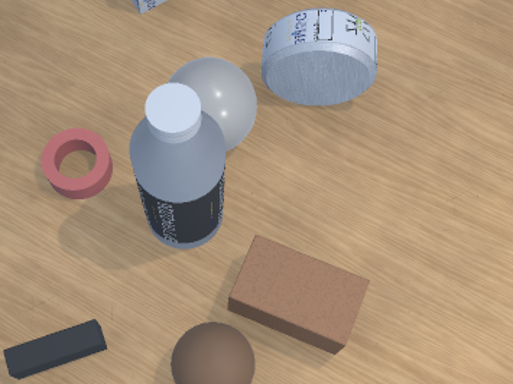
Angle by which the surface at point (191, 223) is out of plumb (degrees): 0
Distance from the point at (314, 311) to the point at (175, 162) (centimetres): 14
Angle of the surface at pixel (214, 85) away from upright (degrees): 82
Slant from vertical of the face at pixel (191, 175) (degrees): 26
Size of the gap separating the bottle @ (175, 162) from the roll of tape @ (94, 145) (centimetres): 4
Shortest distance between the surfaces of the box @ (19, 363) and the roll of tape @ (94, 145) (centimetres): 10
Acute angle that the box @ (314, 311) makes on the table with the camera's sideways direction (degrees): 22
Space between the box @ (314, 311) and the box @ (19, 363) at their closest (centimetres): 9
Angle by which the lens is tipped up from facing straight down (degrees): 22
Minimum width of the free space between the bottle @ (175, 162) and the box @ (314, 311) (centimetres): 3
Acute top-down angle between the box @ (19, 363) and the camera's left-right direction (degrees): 21
